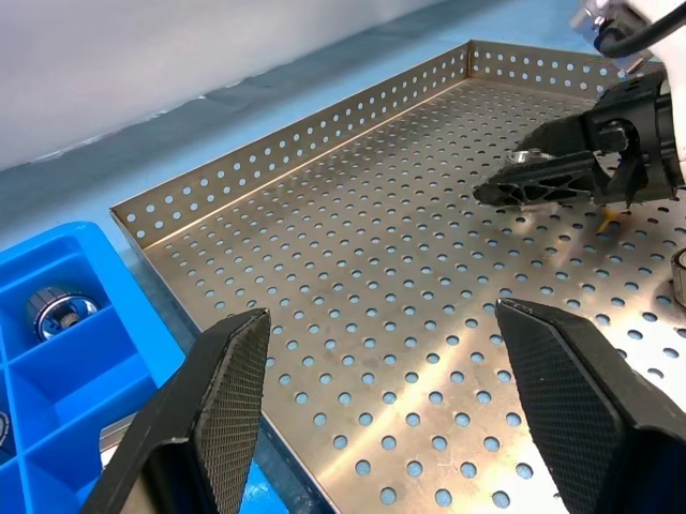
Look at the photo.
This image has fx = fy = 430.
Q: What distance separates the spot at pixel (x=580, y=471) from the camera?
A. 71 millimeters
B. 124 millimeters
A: A
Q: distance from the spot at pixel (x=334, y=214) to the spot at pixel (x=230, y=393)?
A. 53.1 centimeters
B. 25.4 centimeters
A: B
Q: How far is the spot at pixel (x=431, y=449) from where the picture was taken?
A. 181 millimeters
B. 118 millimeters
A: A
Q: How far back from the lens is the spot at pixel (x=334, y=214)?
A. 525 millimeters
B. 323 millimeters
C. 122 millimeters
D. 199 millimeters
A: B
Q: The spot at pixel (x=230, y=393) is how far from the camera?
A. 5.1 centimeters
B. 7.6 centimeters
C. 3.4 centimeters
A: B
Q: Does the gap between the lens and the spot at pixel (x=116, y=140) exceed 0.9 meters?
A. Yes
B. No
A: B
